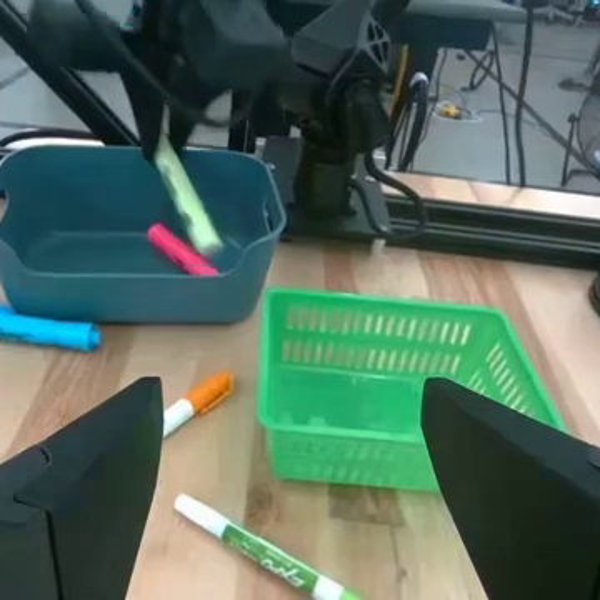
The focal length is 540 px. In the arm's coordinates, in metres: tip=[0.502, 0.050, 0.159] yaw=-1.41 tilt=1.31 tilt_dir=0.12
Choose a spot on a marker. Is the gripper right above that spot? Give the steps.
Marker: pixel (257, 549)
Spot straight below the gripper: below the image
Error right in the image ≈ 0.017 m
Error up in the image ≈ 0.059 m
Image right, in the arm's axes = (cos(yaw), sin(yaw)) = (cos(-1.41), sin(-1.41)) = (0.160, -0.987)
Image up, in the arm's axes = (-sin(yaw), cos(yaw)) = (0.987, 0.160)
Move = error right * image right + error up * image up = 0.017 * (0.160, -0.987) + 0.059 * (0.987, 0.160) = (0.061, -0.007) m
Target = tip + move = (0.502, 0.050) + (0.061, -0.007) = (0.563, 0.043) m
Length of the move = sqrt(0.061^2 + (-0.007)^2) = 0.061 m
Lined up (within 0.02 m)? 0.061 >= 0.02, so no
